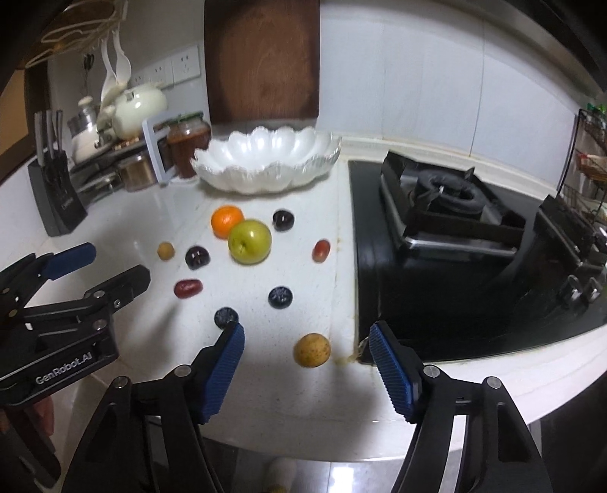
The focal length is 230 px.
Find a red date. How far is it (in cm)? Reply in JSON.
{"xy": [186, 288], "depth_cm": 22.0}
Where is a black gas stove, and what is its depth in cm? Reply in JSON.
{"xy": [469, 267], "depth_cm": 23.9}
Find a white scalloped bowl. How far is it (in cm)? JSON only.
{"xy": [291, 149], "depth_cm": 49.8}
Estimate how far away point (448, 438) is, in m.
0.041
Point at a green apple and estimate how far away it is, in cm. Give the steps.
Location: (249, 240)
Edges: (249, 219), (249, 264)
Size in the image = 264 − 219 = 45 px
Real size ≈ 4.8 cm
Depth = focal length × real size ÷ size in the image = 230 × 4.8 ÷ 45 = 24.5 cm
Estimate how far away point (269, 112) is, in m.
0.455
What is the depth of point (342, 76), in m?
0.402
